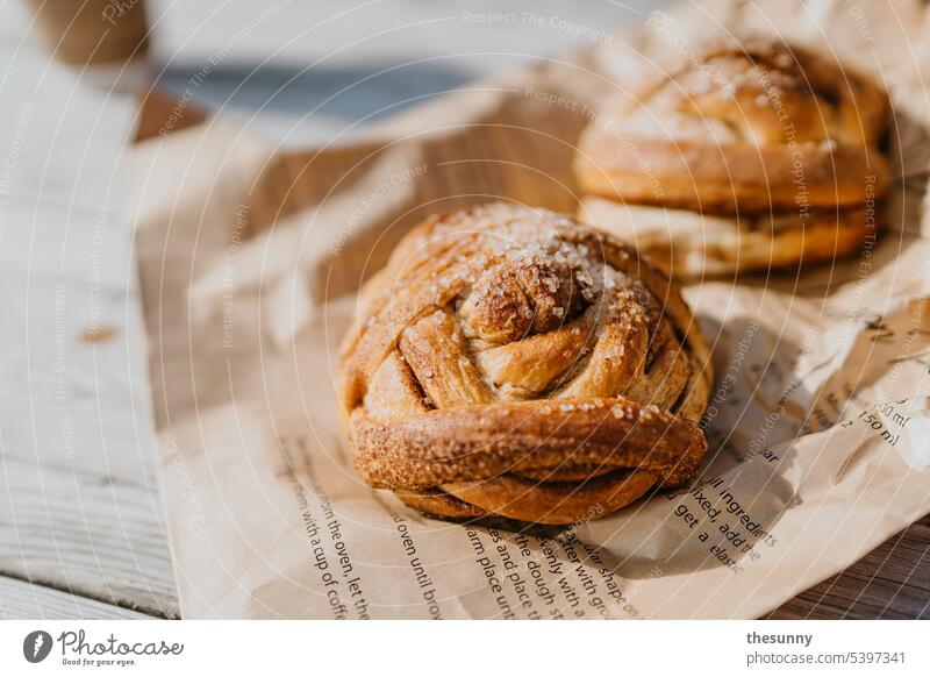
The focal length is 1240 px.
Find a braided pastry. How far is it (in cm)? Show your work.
Position in the image: (522, 371)
Edges: (344, 350), (707, 392)
Apparent span = √((707 - 344)² + (392 - 350)²) = 365 px
Physical span ≈ 9.5 cm
Distance from the camera = focal length × physical span / apparent span = 1240 × 9.5 / 365 = 32.3 cm
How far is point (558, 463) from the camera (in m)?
0.306
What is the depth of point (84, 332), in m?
0.411
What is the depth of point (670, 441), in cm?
31.4
